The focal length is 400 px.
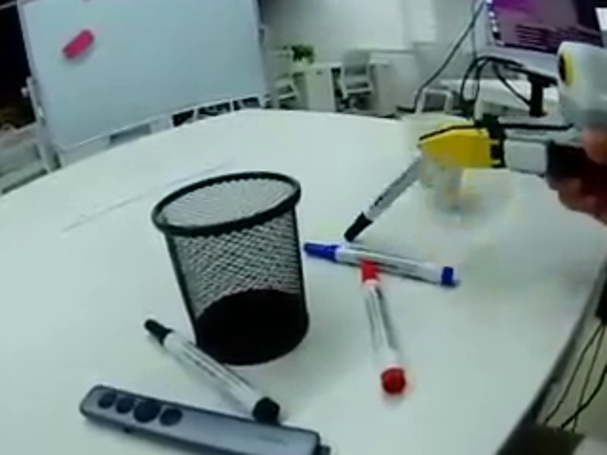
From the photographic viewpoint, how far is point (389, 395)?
0.678ft

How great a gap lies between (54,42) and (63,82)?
0.507 ft

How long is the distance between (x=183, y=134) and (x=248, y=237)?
3.143 ft

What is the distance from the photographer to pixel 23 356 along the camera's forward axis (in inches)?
10.42

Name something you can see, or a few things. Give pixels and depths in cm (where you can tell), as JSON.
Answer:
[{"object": "black mesh pen holder", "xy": [234, 263]}, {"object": "grey laser pointer", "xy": [204, 429], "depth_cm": 18.0}]

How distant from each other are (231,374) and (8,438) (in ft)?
0.55

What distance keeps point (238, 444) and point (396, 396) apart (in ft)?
0.30

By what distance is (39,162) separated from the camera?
2.80 metres

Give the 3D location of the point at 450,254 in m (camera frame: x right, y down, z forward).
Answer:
(0.131, 0.019, 0.343)

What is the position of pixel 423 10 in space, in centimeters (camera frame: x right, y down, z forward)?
(146.3, -271.1, 423.8)

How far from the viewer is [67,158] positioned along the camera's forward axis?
1.19m

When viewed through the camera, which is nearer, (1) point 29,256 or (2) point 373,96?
(1) point 29,256

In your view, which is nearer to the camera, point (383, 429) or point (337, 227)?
point (383, 429)

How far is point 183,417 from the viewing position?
188 mm

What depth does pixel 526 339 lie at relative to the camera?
0.23 m

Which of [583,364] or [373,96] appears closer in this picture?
[583,364]

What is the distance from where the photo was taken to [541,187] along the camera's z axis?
19.53 inches

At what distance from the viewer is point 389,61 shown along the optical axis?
182.37 inches
